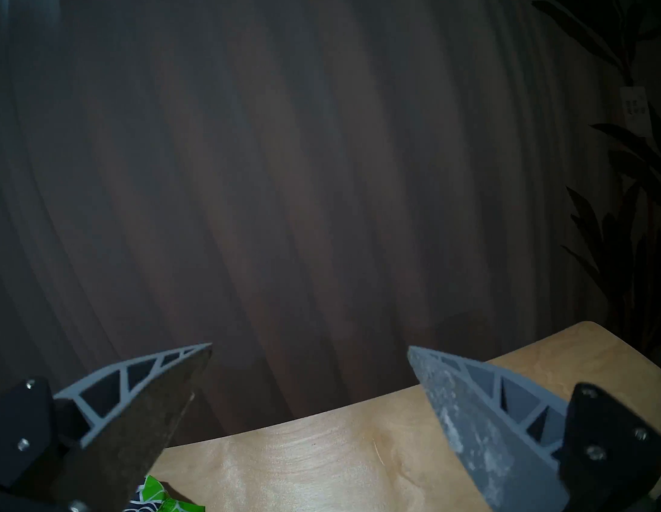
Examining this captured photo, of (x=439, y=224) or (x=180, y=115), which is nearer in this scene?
(x=180, y=115)

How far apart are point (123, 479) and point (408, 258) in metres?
0.856

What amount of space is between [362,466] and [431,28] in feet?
3.104

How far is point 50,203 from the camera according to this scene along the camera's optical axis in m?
0.724

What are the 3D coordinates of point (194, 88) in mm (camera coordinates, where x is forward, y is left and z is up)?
(697, 345, 434)

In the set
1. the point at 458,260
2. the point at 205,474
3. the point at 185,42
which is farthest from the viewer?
the point at 458,260

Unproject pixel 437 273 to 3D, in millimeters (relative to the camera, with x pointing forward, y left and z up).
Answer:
(888, -322, -52)

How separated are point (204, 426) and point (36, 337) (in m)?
0.693

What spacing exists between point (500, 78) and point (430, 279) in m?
0.603

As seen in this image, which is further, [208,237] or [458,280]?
[458,280]

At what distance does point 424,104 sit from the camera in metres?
0.753

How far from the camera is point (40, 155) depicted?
0.687m

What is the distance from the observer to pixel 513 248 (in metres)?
0.894

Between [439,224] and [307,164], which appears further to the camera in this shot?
[439,224]

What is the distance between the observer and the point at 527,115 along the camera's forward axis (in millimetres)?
789

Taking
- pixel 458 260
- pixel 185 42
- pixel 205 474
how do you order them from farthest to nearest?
pixel 458 260 > pixel 185 42 > pixel 205 474

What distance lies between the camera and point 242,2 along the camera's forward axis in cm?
64.9

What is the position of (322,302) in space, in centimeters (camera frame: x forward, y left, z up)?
(87.7, 2.3, -13.8)

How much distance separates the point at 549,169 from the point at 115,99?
127.0 centimetres

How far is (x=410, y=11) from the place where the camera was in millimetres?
687

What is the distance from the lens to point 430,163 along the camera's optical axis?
0.795 meters

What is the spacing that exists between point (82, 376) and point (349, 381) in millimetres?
957

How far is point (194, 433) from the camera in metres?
0.971
